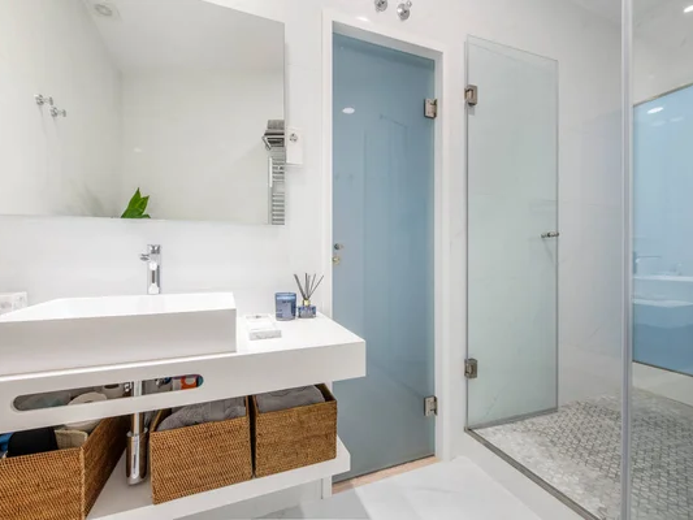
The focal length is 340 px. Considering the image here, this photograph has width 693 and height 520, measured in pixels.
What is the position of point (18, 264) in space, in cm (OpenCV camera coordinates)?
(-101, 1, 104)

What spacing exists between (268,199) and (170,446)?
85cm

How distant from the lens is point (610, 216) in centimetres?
201

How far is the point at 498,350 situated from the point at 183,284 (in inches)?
62.1

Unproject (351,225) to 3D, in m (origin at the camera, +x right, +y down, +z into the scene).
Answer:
(0.03, -0.17, 1.67)

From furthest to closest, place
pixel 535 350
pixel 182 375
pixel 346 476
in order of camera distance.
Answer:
pixel 535 350
pixel 346 476
pixel 182 375

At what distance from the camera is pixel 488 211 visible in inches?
70.4

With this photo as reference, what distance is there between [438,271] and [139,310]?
4.26 ft

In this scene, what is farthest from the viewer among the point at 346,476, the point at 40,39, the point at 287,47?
the point at 346,476

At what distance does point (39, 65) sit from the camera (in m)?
1.04

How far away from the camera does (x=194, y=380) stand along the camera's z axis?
973 mm

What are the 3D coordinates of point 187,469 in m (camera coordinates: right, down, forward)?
(-0.40, 0.54, 0.86)

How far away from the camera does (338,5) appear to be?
1441 millimetres

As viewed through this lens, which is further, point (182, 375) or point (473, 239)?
point (473, 239)

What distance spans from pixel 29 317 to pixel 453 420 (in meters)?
1.72

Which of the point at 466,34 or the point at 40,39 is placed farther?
the point at 466,34

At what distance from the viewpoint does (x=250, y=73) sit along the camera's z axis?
50.6 inches

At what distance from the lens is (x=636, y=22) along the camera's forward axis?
1.25 meters

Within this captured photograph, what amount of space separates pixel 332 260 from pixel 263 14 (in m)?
1.00

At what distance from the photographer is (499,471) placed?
154 cm

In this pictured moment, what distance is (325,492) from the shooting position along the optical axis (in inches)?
56.0

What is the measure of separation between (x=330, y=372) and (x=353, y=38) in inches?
59.8
